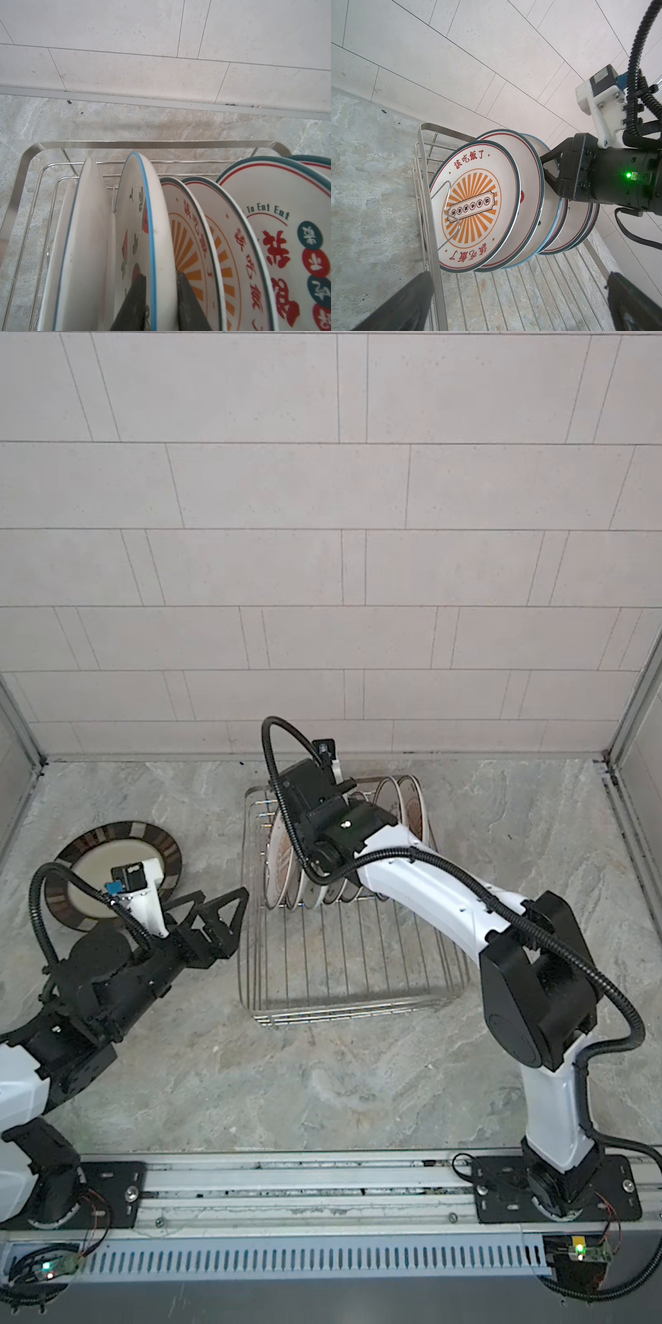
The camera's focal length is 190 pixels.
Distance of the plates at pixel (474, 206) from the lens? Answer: 27.4 cm
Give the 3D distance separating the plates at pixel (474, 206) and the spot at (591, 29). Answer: 54.2 cm
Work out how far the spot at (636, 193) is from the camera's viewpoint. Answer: 15.0 cm
